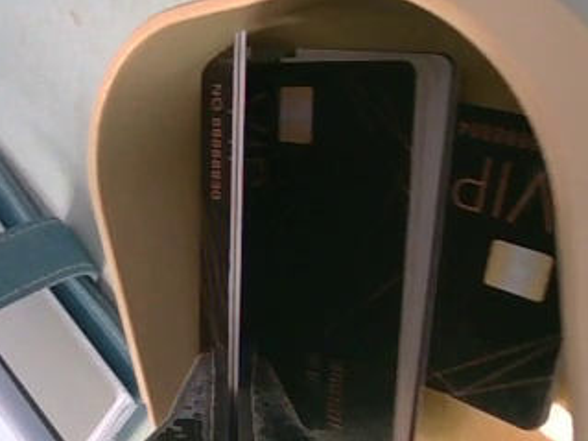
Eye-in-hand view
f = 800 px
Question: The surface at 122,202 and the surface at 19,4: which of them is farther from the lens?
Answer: The surface at 19,4.

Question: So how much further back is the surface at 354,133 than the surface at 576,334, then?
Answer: Around 1.5 inches.

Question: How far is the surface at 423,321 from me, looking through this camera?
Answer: Around 5.8 inches.

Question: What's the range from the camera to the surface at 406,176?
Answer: Around 5.7 inches.

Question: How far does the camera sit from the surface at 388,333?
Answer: Around 5.9 inches.

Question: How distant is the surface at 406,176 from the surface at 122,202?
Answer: Around 2.4 inches.

